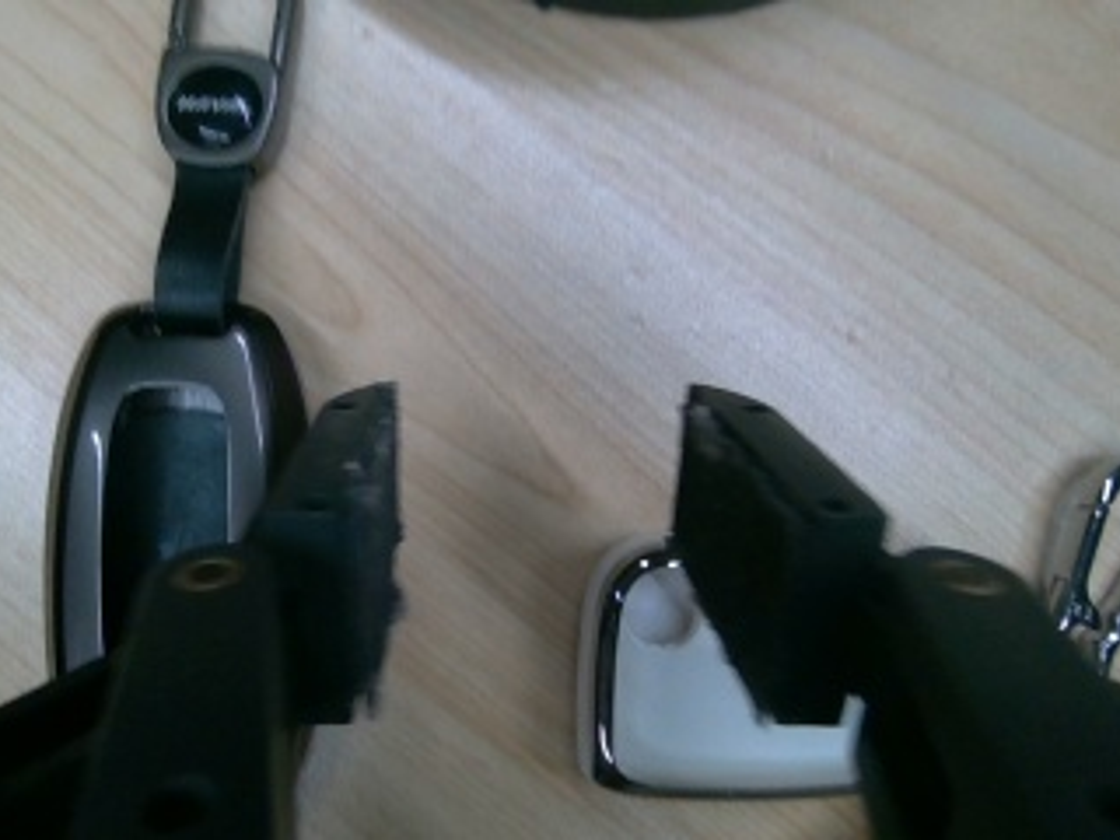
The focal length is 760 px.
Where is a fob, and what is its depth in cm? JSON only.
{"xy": [677, 740], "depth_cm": 12.5}
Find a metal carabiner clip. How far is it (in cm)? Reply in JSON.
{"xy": [1093, 621], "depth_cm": 13.6}
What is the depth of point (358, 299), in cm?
13.4
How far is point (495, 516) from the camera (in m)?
0.133
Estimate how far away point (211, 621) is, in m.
0.063
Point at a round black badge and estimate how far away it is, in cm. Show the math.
Position in the image: (215, 110)
Edges: (169, 108), (260, 108)
Size in the image = 260 - 169 = 91 px
Real size ≈ 1.5 cm
Distance = focal length × real size / size in the image = 760 × 1.5 / 91 = 12.5 cm
